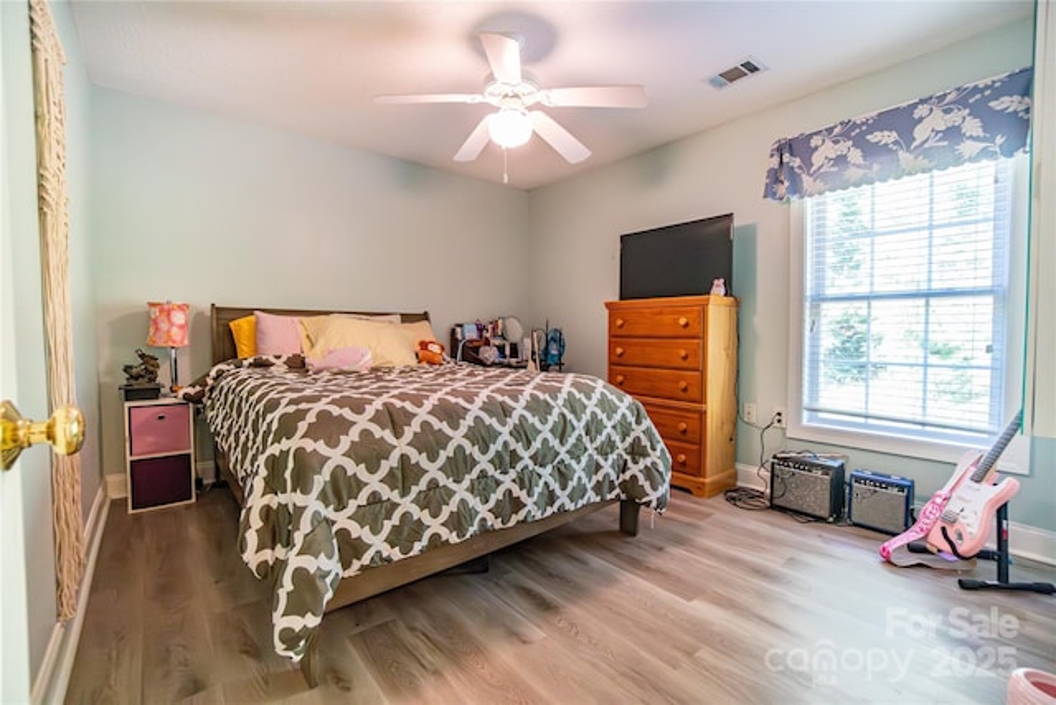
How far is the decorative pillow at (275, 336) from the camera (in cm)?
318.9
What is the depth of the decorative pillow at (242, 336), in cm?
319.3
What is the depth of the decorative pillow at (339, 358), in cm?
294.3
